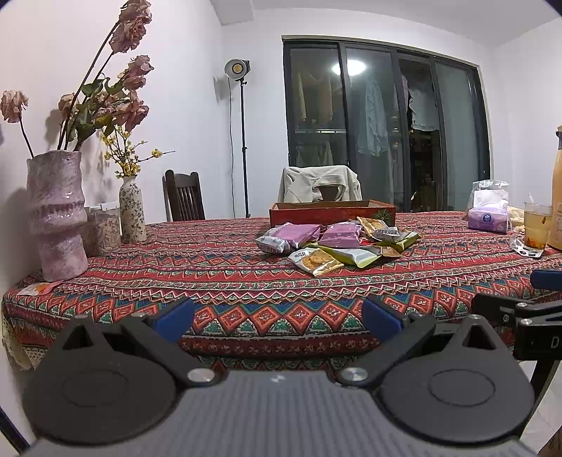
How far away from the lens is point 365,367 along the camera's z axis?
0.06 metres

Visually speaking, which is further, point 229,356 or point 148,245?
point 148,245

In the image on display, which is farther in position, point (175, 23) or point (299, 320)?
point (175, 23)

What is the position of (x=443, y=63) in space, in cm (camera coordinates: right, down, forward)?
(187.3, -194.2, 205.8)

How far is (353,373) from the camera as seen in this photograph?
6.1 centimetres

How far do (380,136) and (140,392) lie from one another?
299.3 centimetres

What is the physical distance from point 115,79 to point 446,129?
9.496ft

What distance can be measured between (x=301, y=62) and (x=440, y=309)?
2.65 m

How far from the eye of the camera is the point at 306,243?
20.21 inches

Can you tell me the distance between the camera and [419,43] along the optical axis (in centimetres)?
194.6

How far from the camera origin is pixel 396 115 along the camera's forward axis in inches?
96.49

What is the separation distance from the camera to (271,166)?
2.22 metres

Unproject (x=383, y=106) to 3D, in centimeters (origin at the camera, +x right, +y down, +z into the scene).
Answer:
(114.1, -140.0, 246.2)

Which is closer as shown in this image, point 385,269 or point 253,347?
point 253,347

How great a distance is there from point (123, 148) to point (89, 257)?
32.1 cm

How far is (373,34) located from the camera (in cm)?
196.4

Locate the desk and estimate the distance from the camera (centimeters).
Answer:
(225, 281), 37.7 centimeters

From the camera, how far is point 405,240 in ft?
1.58
